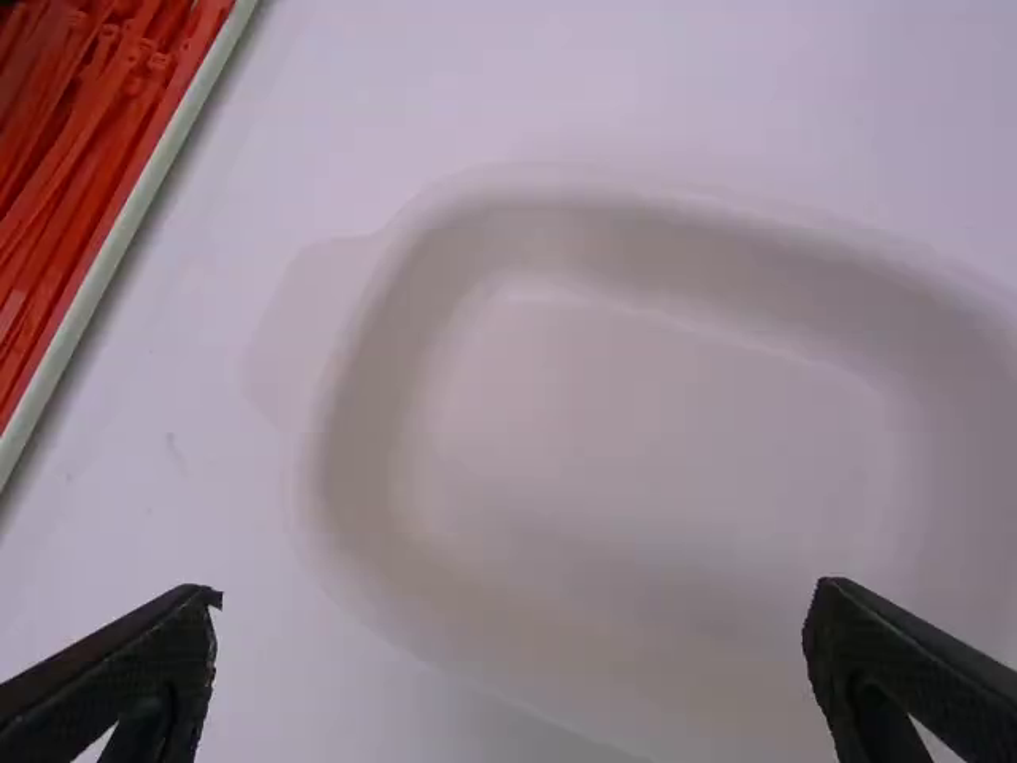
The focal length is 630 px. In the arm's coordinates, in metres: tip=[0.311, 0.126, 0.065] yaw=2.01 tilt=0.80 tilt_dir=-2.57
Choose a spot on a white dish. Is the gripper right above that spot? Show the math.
White dish: pixel (668, 201)
Going straight down, the gripper lands at: (560, 613)
Offset right in the image ≈ 0.039 m
Offset up in the image ≈ 0.115 m
Image right, in the arm's axes = (cos(yaw), sin(yaw)) = (cos(2.01), sin(2.01)) = (-0.425, 0.905)
Image up, in the arm's axes = (-sin(yaw), cos(yaw)) = (-0.905, -0.425)
Move = offset right * image right + offset up * image up = 0.039 * (-0.425, 0.905) + 0.115 * (-0.905, -0.425) = (-0.121, -0.014) m
New position = tip + move = (0.311, 0.126) + (-0.121, -0.014) = (0.190, 0.112) m
Length of the move = sqrt((-0.121)^2 + (-0.014)^2) = 0.122 m
Lined up (within 0.02 m)? 0.122 >= 0.02, so no
